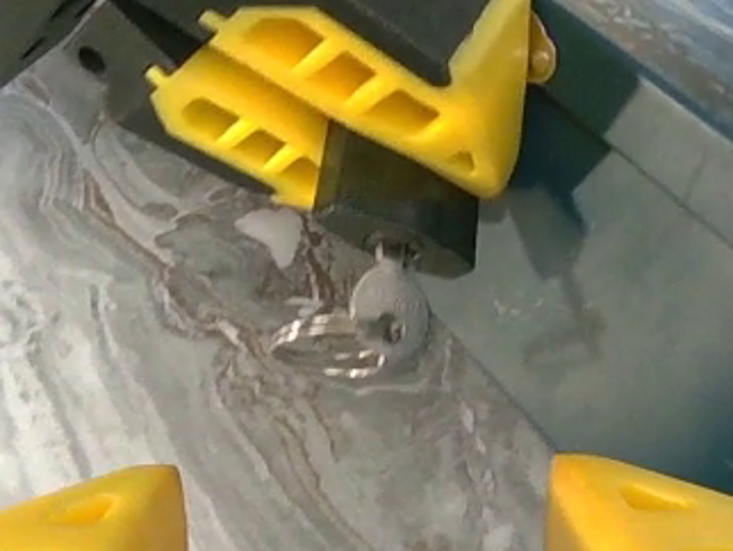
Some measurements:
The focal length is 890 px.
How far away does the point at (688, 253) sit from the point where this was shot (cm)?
~15 centimeters

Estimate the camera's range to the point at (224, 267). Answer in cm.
~25 centimeters

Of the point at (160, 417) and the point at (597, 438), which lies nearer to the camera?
The point at (597, 438)

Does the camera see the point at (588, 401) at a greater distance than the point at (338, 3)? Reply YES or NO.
YES

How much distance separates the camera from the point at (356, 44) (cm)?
~13 centimeters

